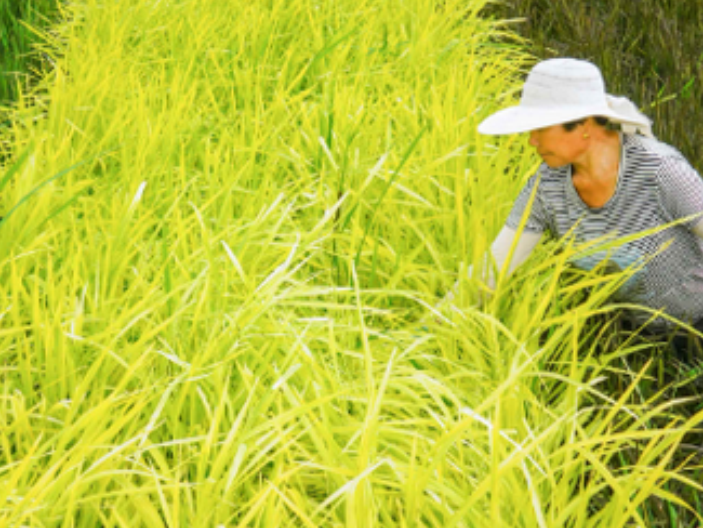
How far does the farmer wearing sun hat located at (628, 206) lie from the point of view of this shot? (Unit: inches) 101 in or so.
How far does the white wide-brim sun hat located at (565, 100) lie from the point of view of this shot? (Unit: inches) 93 in or so.
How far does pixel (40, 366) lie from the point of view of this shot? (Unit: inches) 99 in or so.
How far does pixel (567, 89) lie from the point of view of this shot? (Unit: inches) 93 in or so.
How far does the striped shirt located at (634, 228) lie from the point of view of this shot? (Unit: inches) 102 in or so.
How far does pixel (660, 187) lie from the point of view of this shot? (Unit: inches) 97 in or so.
